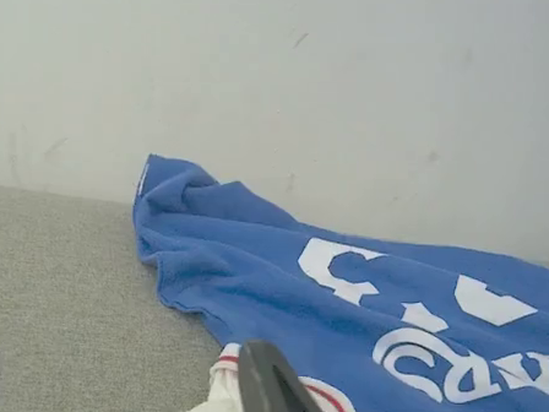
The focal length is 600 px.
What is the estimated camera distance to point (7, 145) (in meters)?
0.55

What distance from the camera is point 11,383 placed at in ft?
0.78

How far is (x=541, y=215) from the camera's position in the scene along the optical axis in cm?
69.7

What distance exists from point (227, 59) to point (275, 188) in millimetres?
137

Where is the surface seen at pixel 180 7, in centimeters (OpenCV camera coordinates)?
(-8.1, -16.8, 53.3)

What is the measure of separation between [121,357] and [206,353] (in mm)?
42

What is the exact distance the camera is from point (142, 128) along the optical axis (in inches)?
22.59

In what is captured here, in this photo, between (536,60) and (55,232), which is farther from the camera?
(536,60)

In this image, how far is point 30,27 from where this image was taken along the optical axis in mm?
513

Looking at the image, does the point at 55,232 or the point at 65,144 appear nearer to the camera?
the point at 55,232

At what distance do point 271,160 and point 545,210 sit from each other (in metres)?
0.29

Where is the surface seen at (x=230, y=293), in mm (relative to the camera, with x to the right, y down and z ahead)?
(-24, 48, 334)

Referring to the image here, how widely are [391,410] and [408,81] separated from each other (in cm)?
39.8

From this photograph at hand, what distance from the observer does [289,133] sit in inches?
23.73

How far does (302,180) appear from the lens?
629 millimetres

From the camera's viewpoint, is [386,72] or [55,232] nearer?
[55,232]

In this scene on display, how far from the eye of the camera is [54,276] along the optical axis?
32.5cm

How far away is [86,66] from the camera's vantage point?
0.54 metres

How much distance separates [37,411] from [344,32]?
44.0cm

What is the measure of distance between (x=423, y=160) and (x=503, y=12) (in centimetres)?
14.1

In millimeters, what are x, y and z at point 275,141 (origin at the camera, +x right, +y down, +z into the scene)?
(-2, -60, 605)
